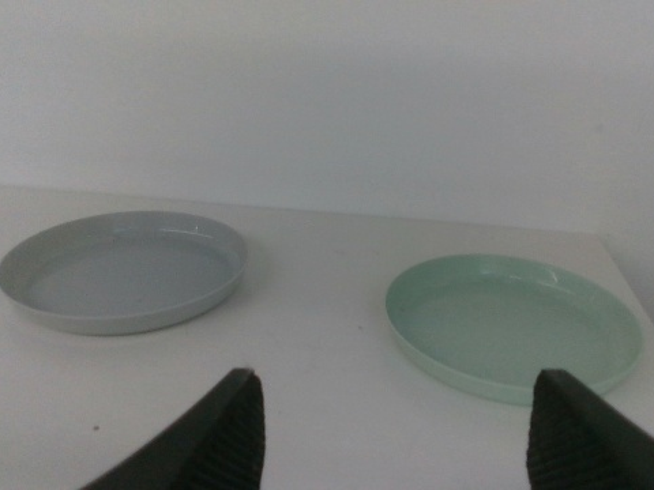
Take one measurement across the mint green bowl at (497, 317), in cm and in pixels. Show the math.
True span: about 17.9 cm
Edges: (386, 305), (638, 355)
Span in the image = sqrt((638 - 386)^2 + (355 - 305)^2) = 257 px
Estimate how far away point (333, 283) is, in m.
0.514
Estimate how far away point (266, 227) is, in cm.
60.8
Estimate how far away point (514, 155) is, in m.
0.613
